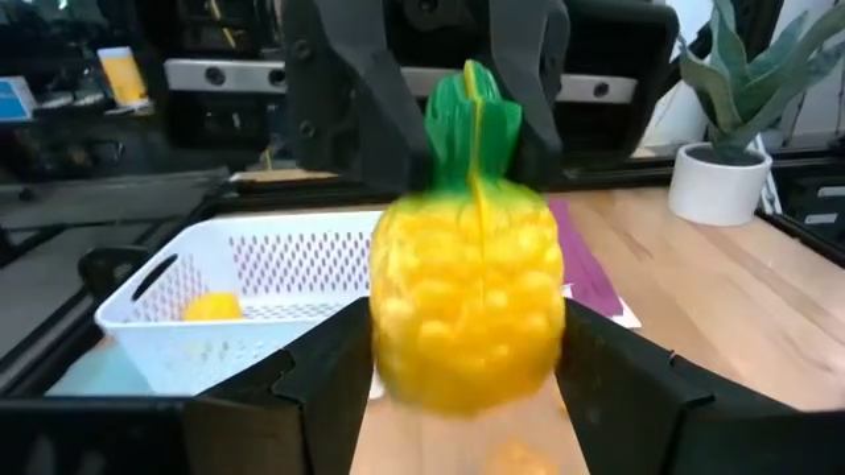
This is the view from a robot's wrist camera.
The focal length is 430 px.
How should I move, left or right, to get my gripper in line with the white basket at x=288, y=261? left
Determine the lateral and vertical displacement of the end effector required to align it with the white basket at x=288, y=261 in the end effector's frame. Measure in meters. 0.142 meters left, 0.101 meters down
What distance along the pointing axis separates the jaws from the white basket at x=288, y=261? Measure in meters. approx. 0.277 meters
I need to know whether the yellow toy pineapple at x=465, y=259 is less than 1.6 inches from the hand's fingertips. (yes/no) yes
